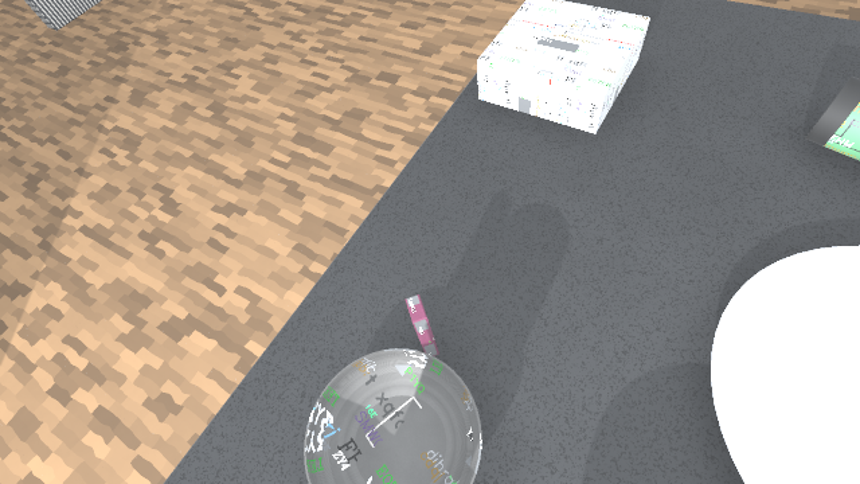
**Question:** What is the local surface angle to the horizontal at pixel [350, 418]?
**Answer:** ~30 degrees.

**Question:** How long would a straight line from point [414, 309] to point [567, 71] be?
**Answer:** ~11.0 inches.

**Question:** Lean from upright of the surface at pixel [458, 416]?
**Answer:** ~53 degrees.

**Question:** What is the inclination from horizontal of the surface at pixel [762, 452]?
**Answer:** ~25 degrees.

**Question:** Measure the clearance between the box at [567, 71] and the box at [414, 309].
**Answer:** ~10.0 inches.

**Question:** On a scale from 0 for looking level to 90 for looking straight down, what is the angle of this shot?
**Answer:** ~56 degrees.

